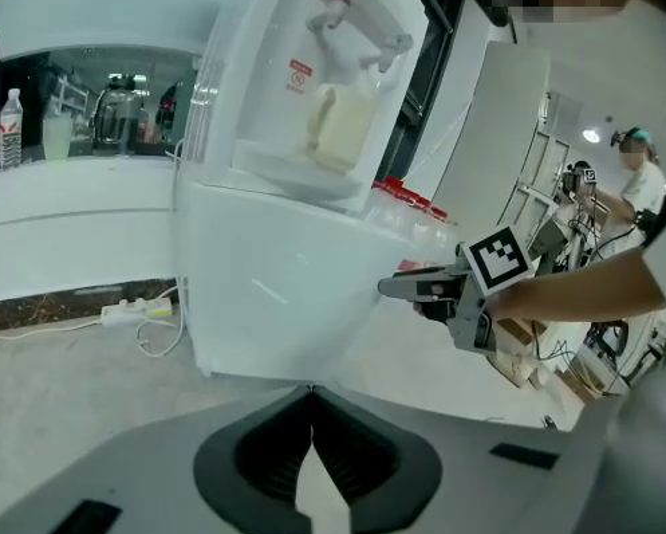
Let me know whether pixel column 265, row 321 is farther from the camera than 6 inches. Yep
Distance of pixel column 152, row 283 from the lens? 41.4 centimeters
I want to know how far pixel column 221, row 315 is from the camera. 27.1 centimeters
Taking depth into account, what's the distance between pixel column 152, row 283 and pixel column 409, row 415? 61.6 centimeters
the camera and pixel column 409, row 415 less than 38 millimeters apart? Nope
